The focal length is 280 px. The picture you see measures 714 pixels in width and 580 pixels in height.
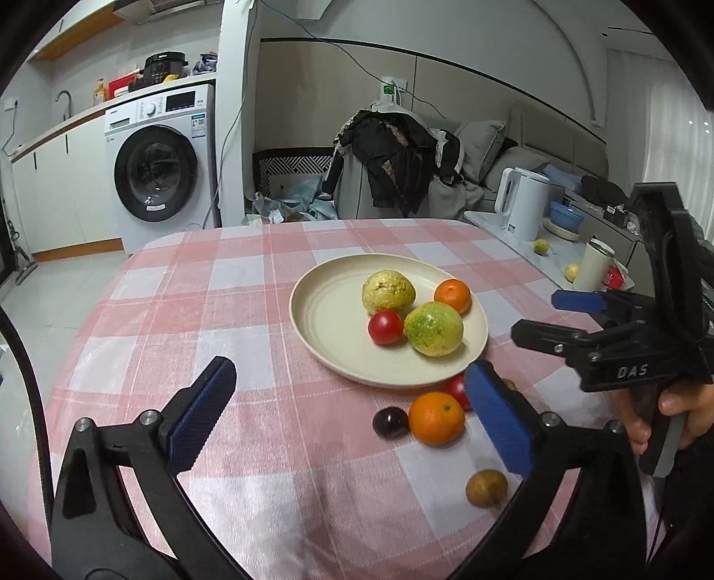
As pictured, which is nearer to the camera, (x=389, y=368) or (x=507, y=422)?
(x=507, y=422)

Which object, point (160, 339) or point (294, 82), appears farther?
point (294, 82)

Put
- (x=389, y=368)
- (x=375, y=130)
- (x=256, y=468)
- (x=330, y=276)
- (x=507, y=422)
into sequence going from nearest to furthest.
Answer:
1. (x=507, y=422)
2. (x=256, y=468)
3. (x=389, y=368)
4. (x=330, y=276)
5. (x=375, y=130)

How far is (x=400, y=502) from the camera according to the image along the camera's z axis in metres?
0.133

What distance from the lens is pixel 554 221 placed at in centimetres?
91.8

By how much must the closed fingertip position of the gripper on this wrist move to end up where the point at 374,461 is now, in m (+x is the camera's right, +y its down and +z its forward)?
(0.017, 0.091, 0.029)

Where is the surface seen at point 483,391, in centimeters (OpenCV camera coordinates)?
(5.1, 4.3, 9.0)

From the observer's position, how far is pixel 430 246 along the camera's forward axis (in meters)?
0.447

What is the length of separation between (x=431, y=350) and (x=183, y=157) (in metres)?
1.341

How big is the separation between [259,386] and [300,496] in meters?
0.099

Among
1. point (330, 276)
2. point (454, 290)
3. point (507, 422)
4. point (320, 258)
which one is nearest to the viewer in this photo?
point (507, 422)

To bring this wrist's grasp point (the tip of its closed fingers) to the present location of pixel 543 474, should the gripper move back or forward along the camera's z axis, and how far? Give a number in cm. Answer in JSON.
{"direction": "back", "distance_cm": 8.8}

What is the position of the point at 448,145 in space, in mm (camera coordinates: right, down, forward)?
(496, -682, 1209)

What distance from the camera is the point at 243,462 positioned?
14.8 cm

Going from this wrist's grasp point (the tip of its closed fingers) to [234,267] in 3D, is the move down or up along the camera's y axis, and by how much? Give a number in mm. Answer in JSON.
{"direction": "up", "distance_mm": 53}

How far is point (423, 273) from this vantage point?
0.340 metres

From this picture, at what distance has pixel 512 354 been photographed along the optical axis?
245 mm

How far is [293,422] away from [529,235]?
2.944 ft

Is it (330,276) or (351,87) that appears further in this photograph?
(351,87)

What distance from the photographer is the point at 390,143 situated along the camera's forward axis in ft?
3.291

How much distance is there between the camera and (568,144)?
1867 millimetres

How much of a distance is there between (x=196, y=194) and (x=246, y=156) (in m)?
0.345

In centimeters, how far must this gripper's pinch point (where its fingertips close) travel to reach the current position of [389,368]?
11.3

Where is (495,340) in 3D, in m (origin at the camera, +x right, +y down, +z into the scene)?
(0.157, 0.066, 0.264)

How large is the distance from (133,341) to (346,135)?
3.732 ft

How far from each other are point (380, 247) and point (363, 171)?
754 millimetres

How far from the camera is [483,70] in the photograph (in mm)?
1545
